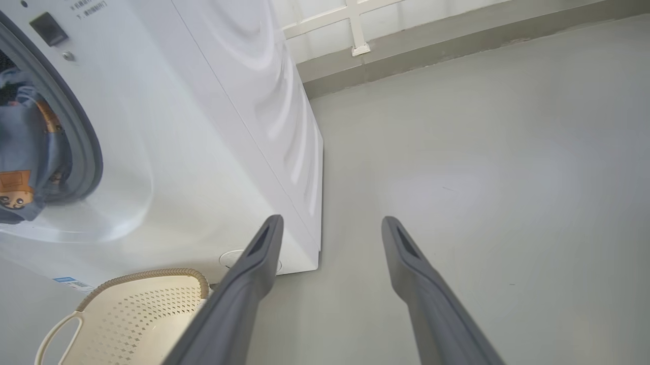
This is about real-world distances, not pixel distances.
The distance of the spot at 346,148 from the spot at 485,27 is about 59.7 cm.
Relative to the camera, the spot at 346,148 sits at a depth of 65.8 cm.
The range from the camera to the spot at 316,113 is 81.8 cm.
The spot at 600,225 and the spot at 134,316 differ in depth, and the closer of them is the spot at 600,225.
